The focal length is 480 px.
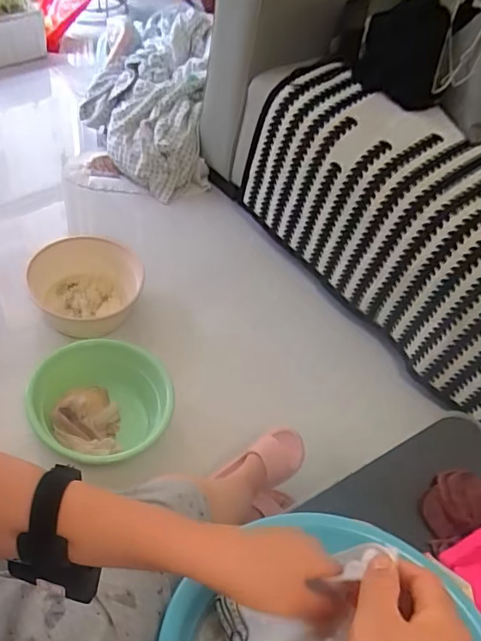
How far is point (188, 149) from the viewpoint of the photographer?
1834mm

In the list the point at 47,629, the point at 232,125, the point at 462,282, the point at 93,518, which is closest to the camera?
the point at 93,518

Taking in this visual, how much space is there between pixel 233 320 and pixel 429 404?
75.3 centimetres

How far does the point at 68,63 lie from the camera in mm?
2339

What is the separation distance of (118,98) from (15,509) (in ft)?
6.142

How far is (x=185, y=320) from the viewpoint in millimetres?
1976

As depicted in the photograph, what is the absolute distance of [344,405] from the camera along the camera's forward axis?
1.665 metres

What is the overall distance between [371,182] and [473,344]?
0.470 m

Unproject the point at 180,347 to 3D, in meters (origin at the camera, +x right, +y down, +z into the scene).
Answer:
(-0.262, 0.136, 1.990)

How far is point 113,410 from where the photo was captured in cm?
122.5

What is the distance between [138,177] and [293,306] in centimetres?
68.0

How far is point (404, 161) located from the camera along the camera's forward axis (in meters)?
1.420

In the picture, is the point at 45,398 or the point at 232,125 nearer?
the point at 45,398

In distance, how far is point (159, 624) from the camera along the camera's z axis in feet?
1.396

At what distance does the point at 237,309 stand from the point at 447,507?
49.66 inches

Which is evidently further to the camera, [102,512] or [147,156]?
[147,156]

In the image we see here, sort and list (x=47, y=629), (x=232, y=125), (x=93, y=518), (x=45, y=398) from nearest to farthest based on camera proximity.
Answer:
(x=93, y=518), (x=47, y=629), (x=45, y=398), (x=232, y=125)

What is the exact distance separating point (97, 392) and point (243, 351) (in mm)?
757

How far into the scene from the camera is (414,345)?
1441mm

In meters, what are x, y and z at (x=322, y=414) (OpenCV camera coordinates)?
(0.260, 0.348, 1.719)

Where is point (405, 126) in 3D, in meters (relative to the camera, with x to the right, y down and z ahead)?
(0.359, -0.415, 1.459)

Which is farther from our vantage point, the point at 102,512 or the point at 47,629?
the point at 47,629

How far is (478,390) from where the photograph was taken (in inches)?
53.03
